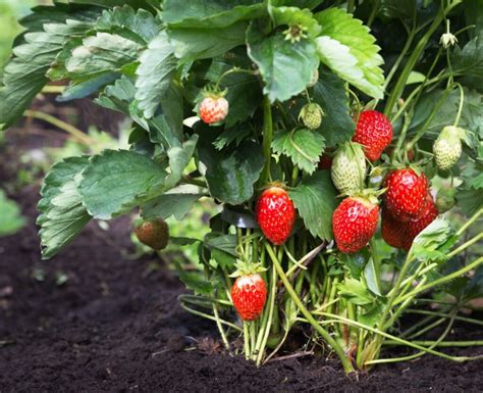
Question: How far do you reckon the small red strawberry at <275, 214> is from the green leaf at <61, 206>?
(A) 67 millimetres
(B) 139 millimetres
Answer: (B) 139 millimetres

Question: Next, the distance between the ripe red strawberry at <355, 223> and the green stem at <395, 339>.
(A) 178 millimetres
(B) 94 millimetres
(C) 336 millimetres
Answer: (B) 94 millimetres

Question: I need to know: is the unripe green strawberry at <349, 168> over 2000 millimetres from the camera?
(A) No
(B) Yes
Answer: (A) No

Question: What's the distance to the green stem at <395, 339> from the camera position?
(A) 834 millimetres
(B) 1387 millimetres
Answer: (A) 834 millimetres

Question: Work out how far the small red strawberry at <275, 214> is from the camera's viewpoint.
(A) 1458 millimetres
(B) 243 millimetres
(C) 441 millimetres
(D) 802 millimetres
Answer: (D) 802 millimetres

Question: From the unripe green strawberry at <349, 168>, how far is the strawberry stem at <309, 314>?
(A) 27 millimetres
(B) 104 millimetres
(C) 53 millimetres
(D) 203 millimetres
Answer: (B) 104 millimetres

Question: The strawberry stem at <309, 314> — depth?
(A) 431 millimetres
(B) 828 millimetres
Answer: (B) 828 millimetres

